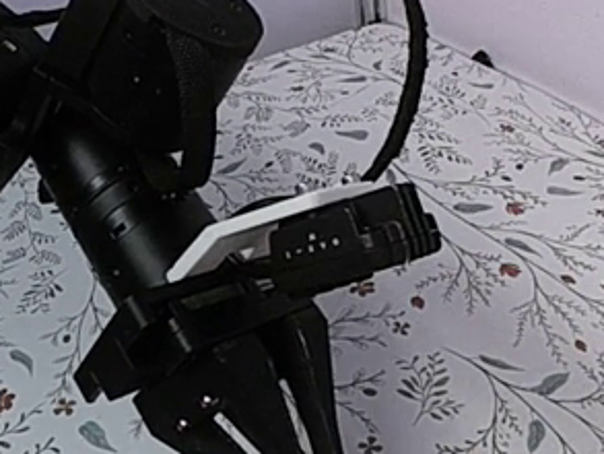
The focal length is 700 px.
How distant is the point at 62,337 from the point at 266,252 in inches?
10.13

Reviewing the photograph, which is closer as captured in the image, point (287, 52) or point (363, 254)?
point (363, 254)

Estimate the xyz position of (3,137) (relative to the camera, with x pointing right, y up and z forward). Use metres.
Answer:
(-0.121, 0.039, 0.268)

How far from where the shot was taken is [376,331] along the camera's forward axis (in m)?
0.44

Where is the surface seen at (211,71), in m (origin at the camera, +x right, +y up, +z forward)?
(-0.032, 0.057, 0.254)

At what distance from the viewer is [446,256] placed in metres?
0.49

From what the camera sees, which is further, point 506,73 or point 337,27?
point 337,27

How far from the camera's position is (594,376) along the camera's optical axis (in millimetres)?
394

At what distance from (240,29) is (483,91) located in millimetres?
486

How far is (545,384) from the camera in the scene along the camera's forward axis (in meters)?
0.39

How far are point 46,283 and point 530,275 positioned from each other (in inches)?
13.87

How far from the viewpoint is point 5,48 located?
11.13 inches

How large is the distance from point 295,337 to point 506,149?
1.303 ft

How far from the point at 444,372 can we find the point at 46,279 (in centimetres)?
29.9

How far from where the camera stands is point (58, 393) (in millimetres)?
411

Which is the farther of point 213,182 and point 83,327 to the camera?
point 213,182

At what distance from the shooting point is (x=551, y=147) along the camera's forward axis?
1.969 feet

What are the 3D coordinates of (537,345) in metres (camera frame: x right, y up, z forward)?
(0.147, -0.069, 0.417)

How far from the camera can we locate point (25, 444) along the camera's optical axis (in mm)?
379

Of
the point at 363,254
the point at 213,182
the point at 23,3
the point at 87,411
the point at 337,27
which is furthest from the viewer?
the point at 337,27

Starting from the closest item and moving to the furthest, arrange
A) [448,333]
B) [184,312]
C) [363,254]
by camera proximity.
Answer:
[363,254]
[184,312]
[448,333]

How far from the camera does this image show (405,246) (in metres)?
0.21

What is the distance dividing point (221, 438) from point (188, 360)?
4.3 centimetres
